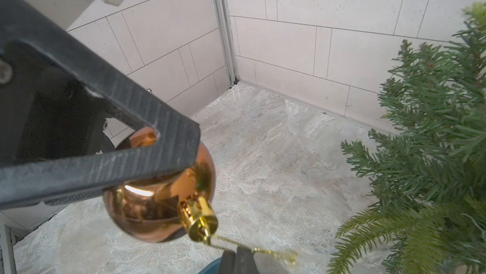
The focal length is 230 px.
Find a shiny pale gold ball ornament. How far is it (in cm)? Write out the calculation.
Position in the image: (146, 205)
Edges: (122, 229), (215, 184)
Size in the image = sqrt((215 - 122)**2 + (229 - 184)**2) = 103 px
True size ~ 4.2 cm
Distance = focal length * true size / size in the image = 230 * 4.2 / 103 = 9.4 cm
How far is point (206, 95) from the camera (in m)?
0.812
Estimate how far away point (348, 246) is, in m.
0.183
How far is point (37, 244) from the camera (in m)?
0.492
